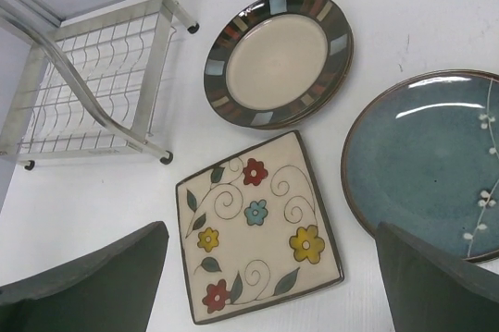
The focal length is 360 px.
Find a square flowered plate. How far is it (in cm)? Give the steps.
Position in the image: (256, 239)
Edges: (226, 159), (271, 304)
Apparent size = √((271 - 226)² + (304 - 159)²) = 152 px
Physical size ≈ 21.2 cm
Depth = focal length · physical size / apparent size = 360 · 21.2 / 152 = 50.2 cm
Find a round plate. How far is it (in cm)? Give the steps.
Position in the image: (280, 60)
Edges: (206, 96), (348, 25)
Apparent size = √((348 - 206)² + (96 - 25)²) = 159 px
Physical size ≈ 22.1 cm
Depth = focal length · physical size / apparent size = 360 · 22.1 / 159 = 50.0 cm
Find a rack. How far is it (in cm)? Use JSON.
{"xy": [83, 102], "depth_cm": 46.3}
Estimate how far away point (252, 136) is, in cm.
53.8
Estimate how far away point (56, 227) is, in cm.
67.7
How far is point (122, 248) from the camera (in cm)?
11.0
